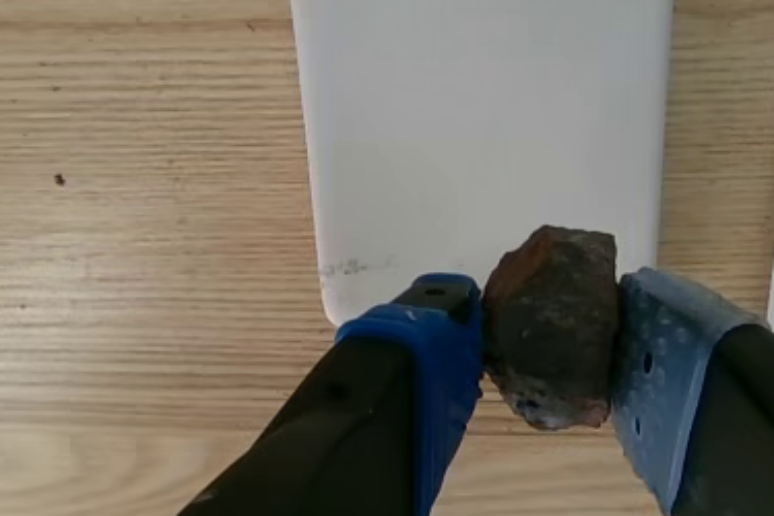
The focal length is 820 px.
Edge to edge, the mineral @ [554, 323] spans 0.8 in.
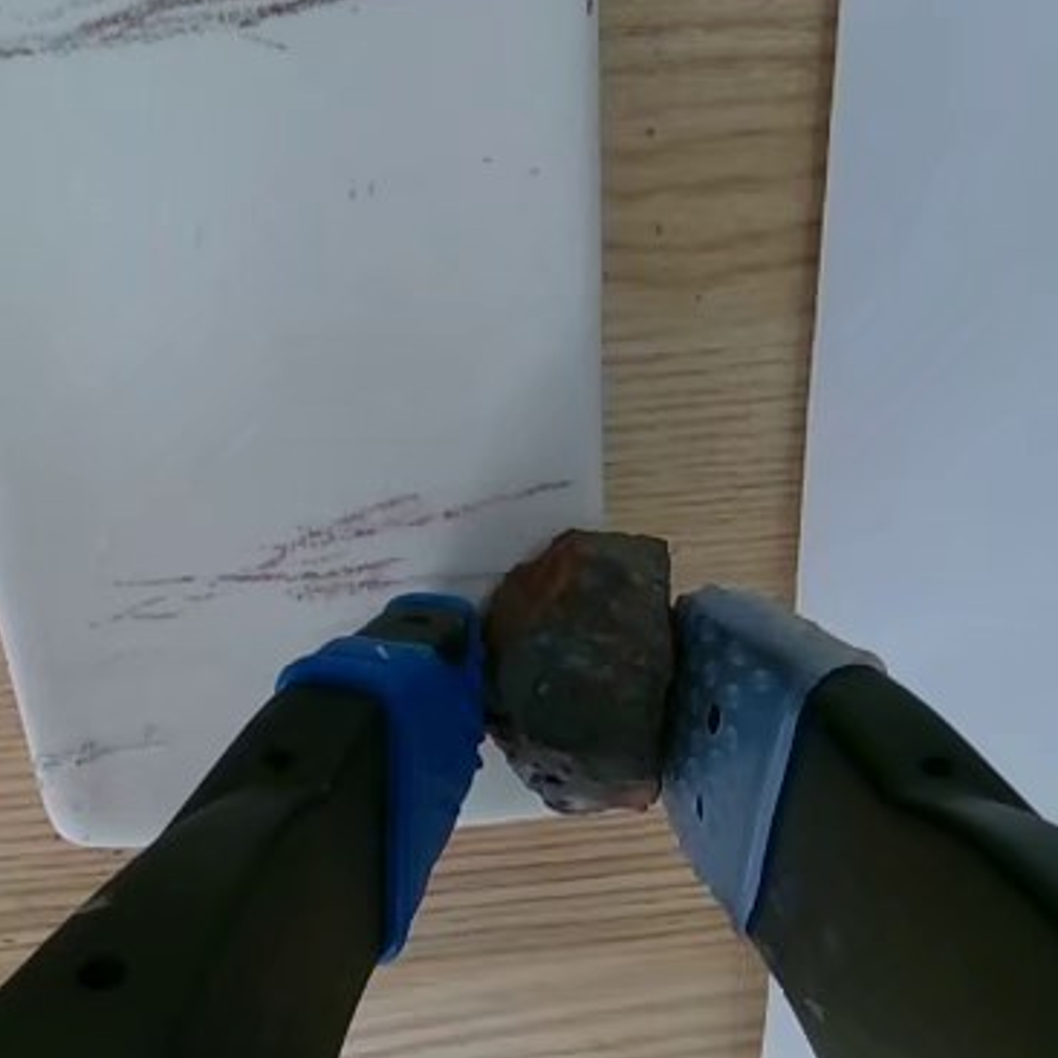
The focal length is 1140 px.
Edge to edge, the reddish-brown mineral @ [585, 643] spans 0.8 in.
